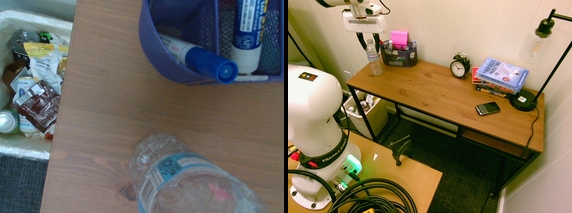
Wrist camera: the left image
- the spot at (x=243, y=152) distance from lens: 288 mm
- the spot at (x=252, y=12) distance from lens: 169 mm
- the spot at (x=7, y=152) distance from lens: 612 mm
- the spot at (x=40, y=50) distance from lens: 594 mm
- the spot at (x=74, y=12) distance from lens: 678 mm
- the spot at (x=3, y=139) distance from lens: 636 mm
